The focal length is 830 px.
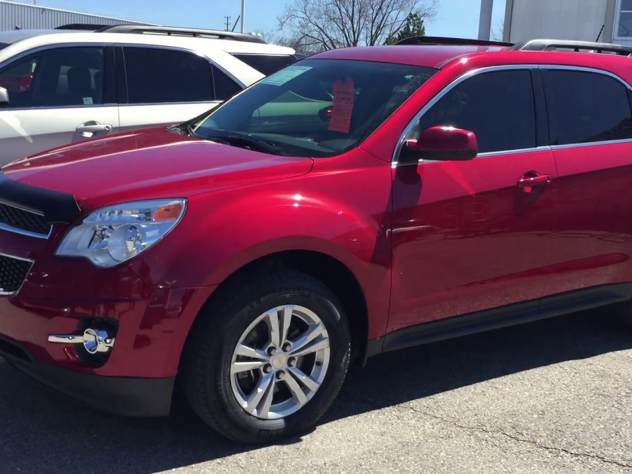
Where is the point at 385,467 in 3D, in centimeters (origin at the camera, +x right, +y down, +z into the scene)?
(30, 99, 355)

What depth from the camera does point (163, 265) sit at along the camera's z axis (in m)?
3.27

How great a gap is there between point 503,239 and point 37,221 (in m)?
2.28

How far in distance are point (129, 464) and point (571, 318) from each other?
3.65 meters

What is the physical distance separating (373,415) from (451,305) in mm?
679

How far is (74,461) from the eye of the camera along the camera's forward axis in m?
3.50

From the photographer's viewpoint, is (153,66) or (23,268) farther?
(153,66)

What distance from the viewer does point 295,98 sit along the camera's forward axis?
4.68m

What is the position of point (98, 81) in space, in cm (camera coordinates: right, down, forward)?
(-167, -119, 648)

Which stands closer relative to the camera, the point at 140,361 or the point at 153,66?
the point at 140,361

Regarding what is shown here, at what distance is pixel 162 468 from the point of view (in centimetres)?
349

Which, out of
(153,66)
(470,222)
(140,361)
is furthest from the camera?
(153,66)

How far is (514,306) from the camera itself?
4.54 metres

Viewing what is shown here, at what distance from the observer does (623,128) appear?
500cm

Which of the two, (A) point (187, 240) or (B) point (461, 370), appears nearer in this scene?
(A) point (187, 240)

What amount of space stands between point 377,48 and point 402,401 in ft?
6.82

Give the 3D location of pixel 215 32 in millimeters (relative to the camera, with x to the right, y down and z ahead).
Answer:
(-936, -1910, 7820)

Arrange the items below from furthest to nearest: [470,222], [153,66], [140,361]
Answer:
[153,66], [470,222], [140,361]

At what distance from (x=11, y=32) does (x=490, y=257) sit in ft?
14.0

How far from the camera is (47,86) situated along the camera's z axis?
6236 millimetres

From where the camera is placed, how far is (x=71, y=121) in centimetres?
623

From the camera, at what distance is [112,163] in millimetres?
3778

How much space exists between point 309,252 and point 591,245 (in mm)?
1916
